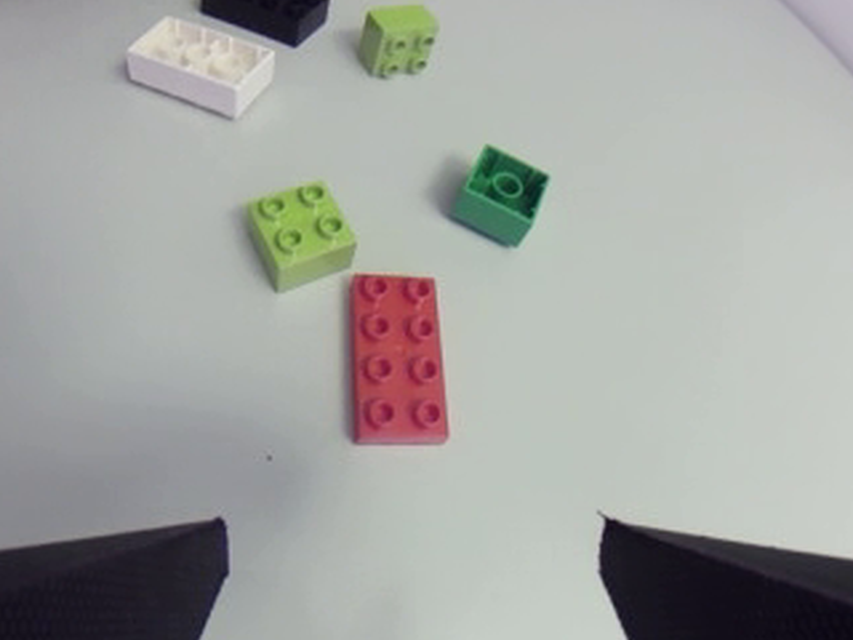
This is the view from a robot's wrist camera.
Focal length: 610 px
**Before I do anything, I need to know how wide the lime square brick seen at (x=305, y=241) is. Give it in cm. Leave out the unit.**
3.2

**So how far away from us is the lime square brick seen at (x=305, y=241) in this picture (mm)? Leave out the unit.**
211

